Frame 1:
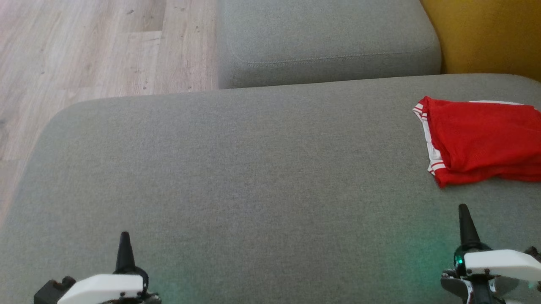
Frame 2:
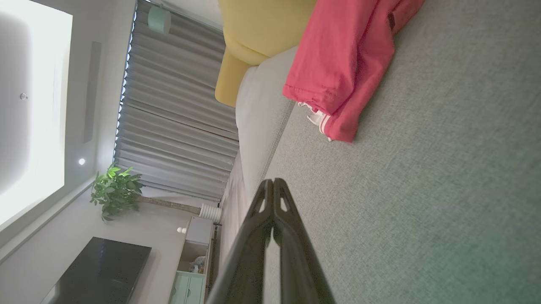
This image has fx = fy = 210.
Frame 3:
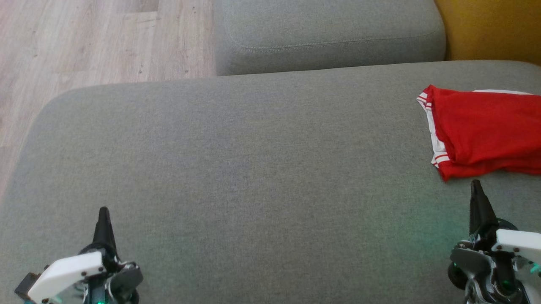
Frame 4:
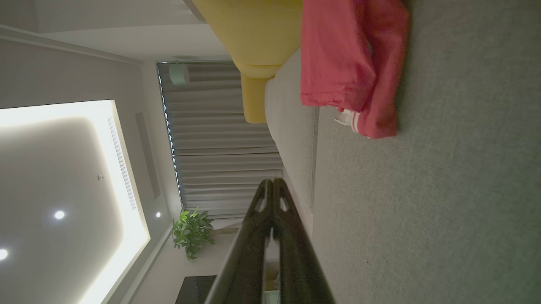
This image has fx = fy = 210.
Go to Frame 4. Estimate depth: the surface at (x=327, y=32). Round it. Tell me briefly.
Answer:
Estimated at 0.2 m.
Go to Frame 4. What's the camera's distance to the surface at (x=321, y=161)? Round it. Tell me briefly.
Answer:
0.4 m.
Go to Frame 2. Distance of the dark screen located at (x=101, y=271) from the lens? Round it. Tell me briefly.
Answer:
Depth: 2.2 m.
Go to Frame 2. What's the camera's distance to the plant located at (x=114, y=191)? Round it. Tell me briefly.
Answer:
That's 2.9 m.
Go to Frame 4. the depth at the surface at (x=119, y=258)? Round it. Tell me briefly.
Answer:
2.9 m.
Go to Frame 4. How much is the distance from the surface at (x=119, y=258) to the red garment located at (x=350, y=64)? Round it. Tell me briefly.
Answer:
Around 3.8 m.
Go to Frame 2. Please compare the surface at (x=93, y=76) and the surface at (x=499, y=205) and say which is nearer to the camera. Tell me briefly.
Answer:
That would be the surface at (x=499, y=205).
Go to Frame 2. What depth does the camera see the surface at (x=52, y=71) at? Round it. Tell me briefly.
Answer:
Maybe 2.3 m.
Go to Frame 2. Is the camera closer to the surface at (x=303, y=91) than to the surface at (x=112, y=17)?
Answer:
Yes.
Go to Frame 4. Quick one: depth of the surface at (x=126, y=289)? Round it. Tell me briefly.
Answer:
The surface at (x=126, y=289) sits about 2.8 m away.
